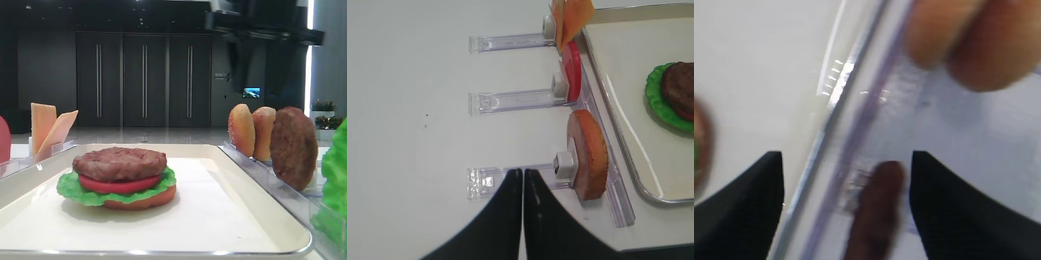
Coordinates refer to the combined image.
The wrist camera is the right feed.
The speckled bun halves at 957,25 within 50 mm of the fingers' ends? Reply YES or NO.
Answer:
NO
